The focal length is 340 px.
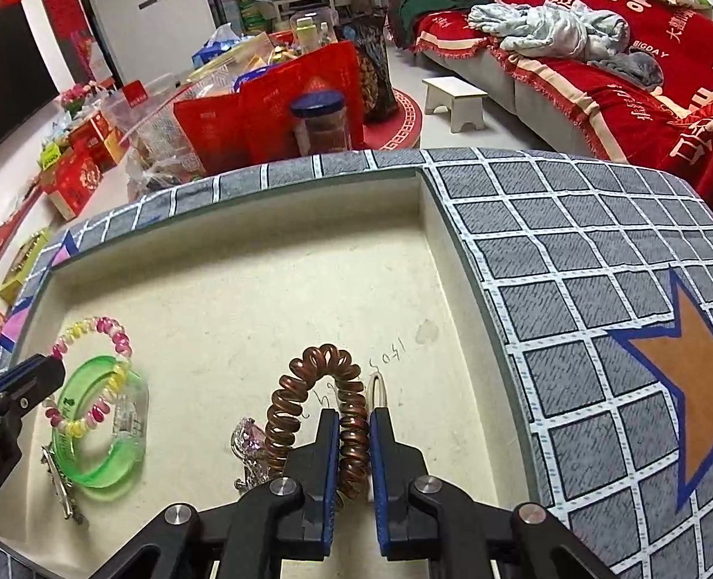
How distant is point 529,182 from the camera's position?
0.233m

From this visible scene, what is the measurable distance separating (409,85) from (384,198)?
210.3 centimetres

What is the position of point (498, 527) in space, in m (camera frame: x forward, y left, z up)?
(0.058, -0.032, -0.052)

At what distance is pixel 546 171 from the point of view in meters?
0.237

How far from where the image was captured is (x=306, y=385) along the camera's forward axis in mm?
111

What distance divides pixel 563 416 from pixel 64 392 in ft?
0.873

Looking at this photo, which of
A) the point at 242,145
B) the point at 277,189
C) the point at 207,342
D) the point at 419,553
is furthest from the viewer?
the point at 242,145

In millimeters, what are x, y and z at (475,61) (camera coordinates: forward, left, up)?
(1264, -545, 1080)

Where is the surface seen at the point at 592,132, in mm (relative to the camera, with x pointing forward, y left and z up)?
(733, -665, 477)

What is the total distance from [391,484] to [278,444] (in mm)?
51

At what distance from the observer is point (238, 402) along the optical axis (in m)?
0.146

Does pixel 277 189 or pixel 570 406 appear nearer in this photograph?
pixel 570 406

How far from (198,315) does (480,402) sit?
156 mm

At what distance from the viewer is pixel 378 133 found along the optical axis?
27.30 inches

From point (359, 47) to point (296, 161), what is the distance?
1.746 feet

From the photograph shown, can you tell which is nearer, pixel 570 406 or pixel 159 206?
pixel 570 406

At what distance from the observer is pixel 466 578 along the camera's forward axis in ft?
0.134

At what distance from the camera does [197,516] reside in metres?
0.057

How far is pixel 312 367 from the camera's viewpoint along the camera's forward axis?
0.112m

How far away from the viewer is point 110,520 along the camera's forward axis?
0.109 meters

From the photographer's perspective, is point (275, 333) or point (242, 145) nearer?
point (275, 333)

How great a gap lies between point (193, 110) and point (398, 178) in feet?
1.654

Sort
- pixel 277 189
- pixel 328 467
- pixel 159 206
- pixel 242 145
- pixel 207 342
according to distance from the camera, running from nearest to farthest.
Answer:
pixel 328 467 → pixel 207 342 → pixel 277 189 → pixel 159 206 → pixel 242 145
